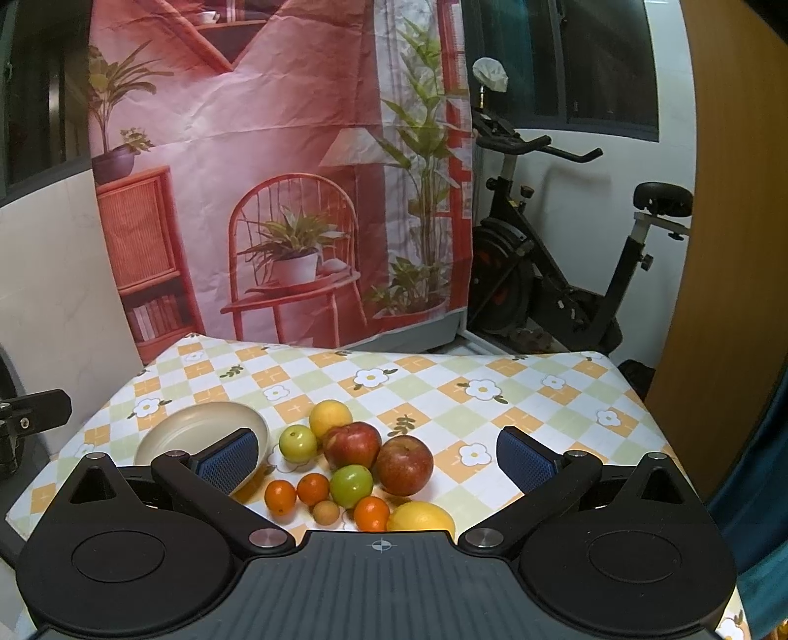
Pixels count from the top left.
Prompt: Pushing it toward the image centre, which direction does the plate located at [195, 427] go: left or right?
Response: right

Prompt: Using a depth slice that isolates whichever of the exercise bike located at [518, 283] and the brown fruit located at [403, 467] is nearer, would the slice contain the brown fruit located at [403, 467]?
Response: yes

